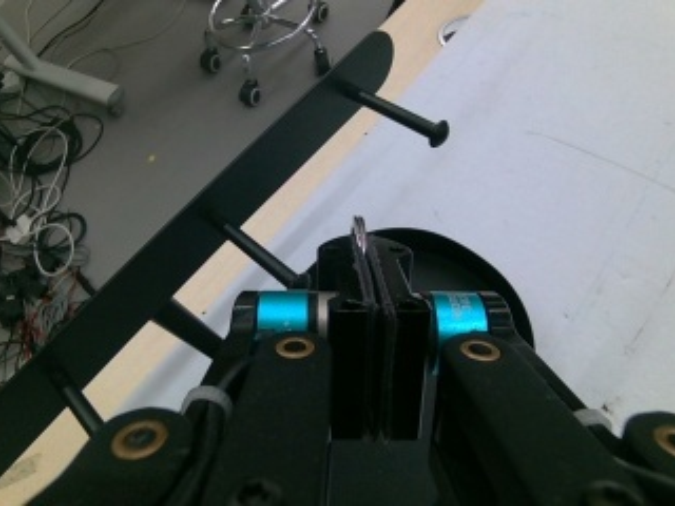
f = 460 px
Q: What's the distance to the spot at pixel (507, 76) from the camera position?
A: 16.0 inches
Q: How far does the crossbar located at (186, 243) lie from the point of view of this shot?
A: 5.6 inches
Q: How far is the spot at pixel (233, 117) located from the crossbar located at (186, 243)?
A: 51.3 inches
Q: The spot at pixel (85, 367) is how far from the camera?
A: 5.4 inches
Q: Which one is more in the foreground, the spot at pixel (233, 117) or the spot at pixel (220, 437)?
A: the spot at pixel (220, 437)
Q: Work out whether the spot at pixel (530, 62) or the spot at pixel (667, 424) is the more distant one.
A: the spot at pixel (530, 62)
